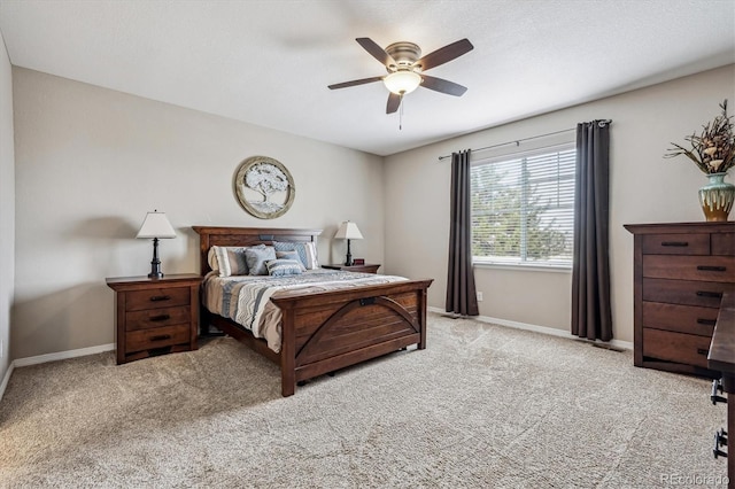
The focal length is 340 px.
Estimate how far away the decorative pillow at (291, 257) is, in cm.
411.7
